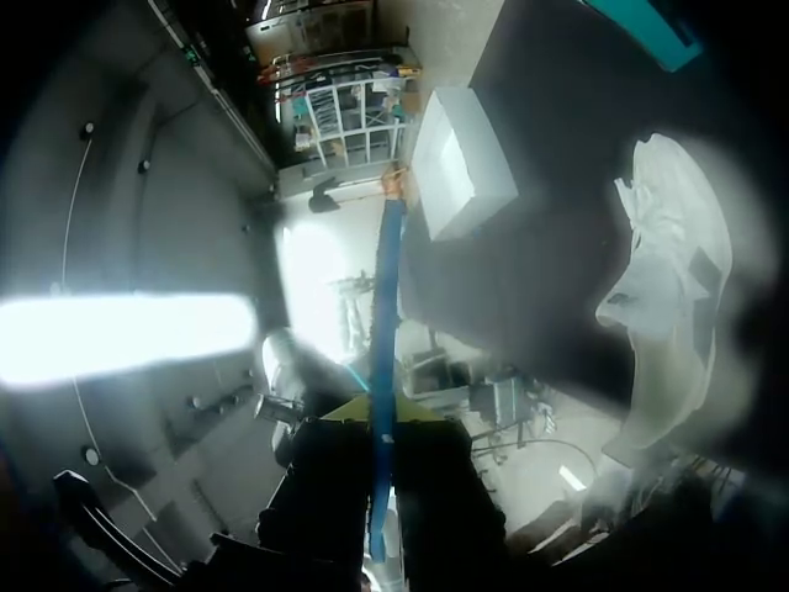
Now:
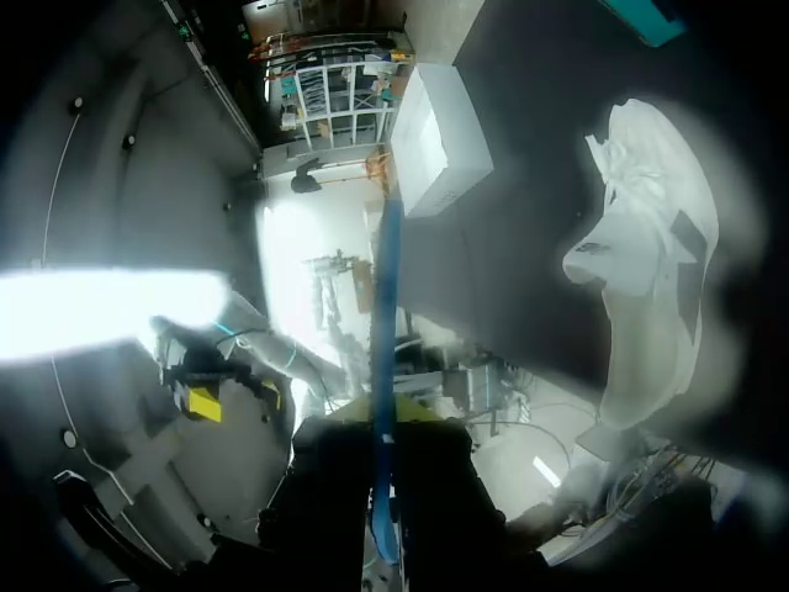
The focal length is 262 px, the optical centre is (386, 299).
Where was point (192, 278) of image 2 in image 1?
[215, 300]
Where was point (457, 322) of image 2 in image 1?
[485, 341]
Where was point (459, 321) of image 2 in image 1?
[486, 340]
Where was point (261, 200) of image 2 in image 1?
[280, 221]
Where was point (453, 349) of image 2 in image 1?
[478, 364]
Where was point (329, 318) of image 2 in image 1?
[355, 338]
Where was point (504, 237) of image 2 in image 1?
[532, 262]
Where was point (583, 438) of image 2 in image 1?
[609, 447]
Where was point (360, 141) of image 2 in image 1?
[374, 158]
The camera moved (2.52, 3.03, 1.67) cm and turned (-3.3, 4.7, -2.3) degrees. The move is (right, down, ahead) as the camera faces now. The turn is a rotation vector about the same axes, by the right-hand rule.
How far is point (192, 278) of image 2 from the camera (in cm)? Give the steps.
Same point in image 1: (215, 300)
Lens distortion: too large to triangulate
Depth by eye ≈ 284.3 cm
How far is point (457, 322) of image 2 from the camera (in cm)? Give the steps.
Same point in image 1: (485, 341)
Lens distortion: small
With the camera's turn undone = (485, 341) rotated by (3.3, -4.7, 2.3) degrees = (459, 328)
Shift in y = 328 − 322 = 6 px, too small to triangulate
Depth by eye ≈ 78.4 cm
